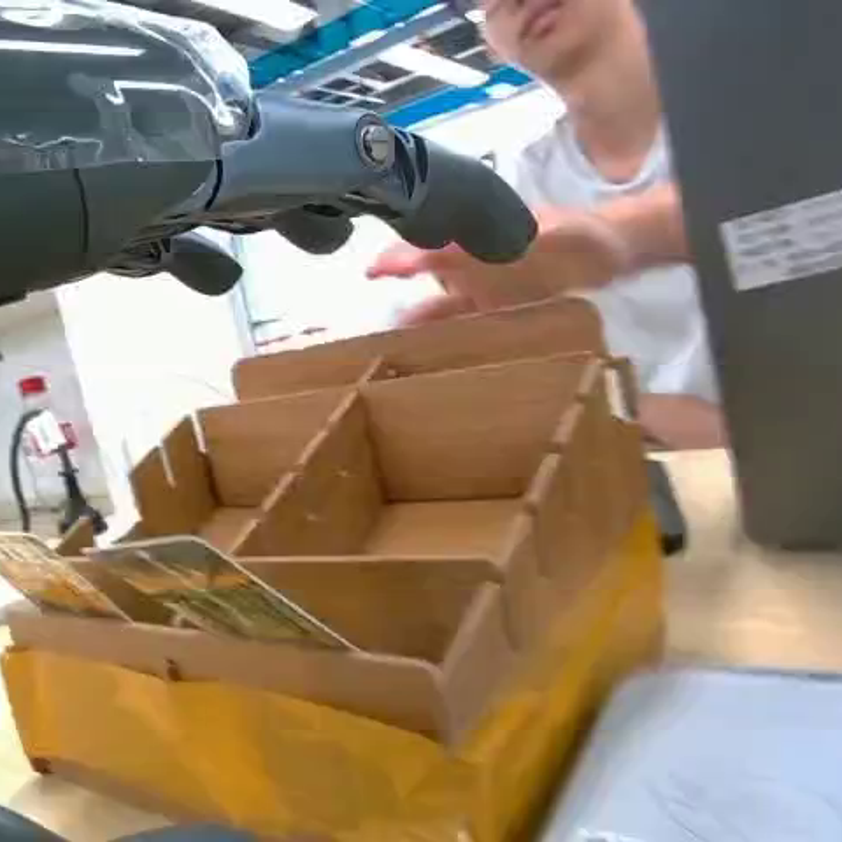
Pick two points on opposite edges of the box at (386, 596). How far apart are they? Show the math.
Actual span ≈ 24.7 cm
Endpoints: (5, 668), (656, 546)
Apparent span = √((656 − 5)² + (668 − 546)²) = 662 px
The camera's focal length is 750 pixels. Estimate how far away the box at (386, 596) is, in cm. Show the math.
Distance = focal length × actual span / apparent span = 750 × 24.7 / 662 = 28.0 cm
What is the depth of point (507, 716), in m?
0.186
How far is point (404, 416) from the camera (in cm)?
30.6
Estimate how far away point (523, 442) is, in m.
0.281
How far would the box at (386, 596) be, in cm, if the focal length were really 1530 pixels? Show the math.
Distance = focal length × actual span / apparent span = 1530 × 24.7 / 662 = 57.1 cm
